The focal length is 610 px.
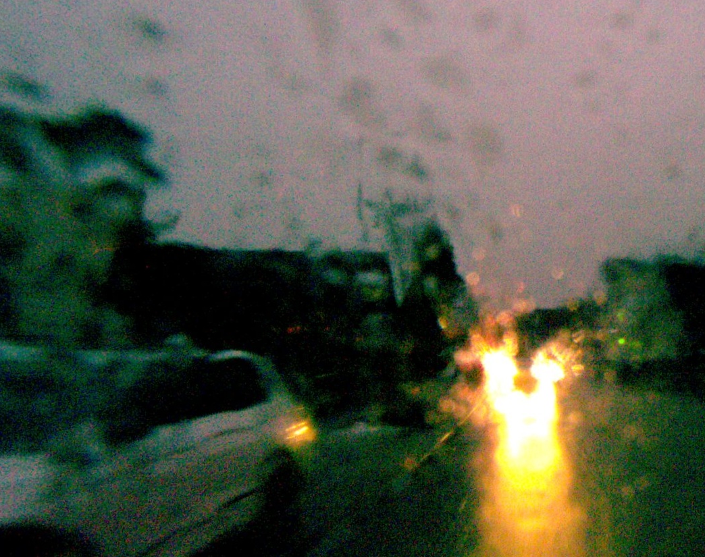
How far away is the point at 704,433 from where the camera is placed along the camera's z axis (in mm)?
9811

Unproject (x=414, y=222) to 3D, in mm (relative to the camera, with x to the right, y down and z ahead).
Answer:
(1511, -1235, 14174)

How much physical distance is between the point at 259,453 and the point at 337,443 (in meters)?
6.62

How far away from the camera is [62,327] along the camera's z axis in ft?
89.6

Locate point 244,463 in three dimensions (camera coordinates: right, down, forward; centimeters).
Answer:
(-73, 139, 488)

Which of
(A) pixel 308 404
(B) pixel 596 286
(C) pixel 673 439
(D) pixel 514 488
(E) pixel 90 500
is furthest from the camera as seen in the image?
(B) pixel 596 286

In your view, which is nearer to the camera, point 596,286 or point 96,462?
point 96,462

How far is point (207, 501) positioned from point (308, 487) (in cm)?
393

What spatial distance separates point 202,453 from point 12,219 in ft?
77.1

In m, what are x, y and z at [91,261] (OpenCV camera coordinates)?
(-9.61, -0.39, 29.35)

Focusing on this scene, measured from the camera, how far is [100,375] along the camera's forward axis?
413 centimetres

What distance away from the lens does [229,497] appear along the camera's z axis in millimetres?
4657

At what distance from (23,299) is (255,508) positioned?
41.8 feet

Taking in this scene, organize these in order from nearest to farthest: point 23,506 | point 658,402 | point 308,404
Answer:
point 23,506
point 308,404
point 658,402

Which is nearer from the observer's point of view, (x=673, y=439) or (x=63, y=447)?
(x=63, y=447)

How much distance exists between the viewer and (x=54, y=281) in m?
27.1

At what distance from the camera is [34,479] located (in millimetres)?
3413

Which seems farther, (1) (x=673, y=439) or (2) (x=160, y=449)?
(1) (x=673, y=439)

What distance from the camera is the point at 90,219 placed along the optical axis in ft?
96.7

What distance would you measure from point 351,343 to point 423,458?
24.2 metres

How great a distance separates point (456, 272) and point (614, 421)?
3399 cm

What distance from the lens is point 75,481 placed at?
3553 mm

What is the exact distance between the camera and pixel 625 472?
7.44m
